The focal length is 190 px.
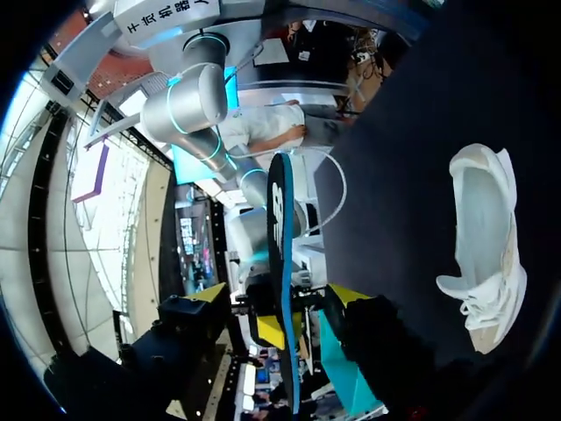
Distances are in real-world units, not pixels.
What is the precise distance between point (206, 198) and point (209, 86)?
21.141 feet

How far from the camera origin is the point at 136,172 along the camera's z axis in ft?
14.010

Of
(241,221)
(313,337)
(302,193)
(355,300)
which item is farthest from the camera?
(313,337)

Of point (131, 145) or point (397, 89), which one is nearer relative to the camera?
point (397, 89)

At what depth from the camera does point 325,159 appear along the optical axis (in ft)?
2.672

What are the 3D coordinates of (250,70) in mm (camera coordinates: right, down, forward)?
(-277, -1382, 1372)

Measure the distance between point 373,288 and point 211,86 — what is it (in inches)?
26.48

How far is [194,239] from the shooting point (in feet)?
19.405

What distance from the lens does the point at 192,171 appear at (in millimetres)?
1440

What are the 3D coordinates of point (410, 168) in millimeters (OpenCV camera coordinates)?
(279, -97, 313)

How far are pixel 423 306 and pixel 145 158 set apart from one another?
6.557 m

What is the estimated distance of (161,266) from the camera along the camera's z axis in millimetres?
4887

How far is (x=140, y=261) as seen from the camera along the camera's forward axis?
4.340m

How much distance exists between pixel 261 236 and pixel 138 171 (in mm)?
5966

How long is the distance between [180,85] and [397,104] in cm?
45.3

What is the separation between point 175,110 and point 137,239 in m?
5.883

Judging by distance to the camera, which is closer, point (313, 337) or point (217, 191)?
point (313, 337)

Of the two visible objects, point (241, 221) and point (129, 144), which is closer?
point (241, 221)

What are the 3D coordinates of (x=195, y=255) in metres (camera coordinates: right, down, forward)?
(-2.878, 1.421, 5.866)

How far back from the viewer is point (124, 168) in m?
3.700

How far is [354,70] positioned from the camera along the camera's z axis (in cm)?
135.6

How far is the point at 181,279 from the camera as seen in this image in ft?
18.450

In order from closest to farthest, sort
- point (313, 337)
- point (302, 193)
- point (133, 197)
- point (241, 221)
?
point (241, 221)
point (302, 193)
point (313, 337)
point (133, 197)
